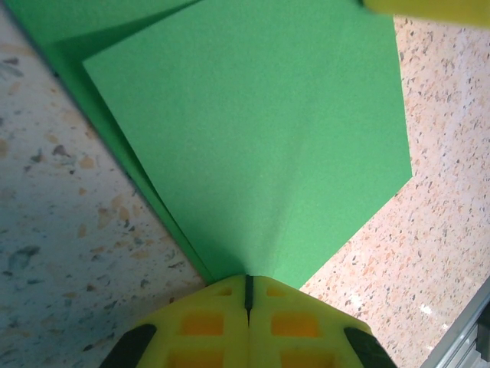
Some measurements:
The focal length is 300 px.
Depth-wise, along the approach, the green paper at 257,110 lies in front of the fingers by 1.1 cm.
Centering the tool tip on the green paper at 257,110 calls for a sideways translation of 0.2 cm right.
